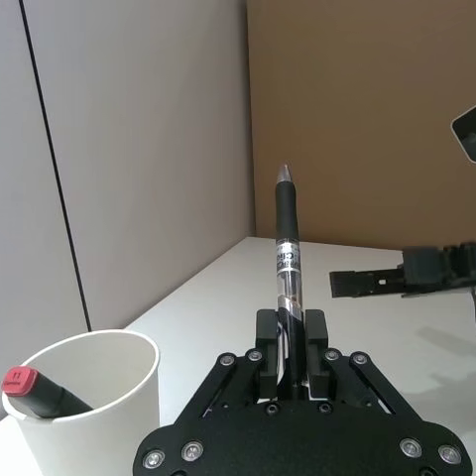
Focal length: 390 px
[INFO] the red cap physical width: 1.4 centimetres
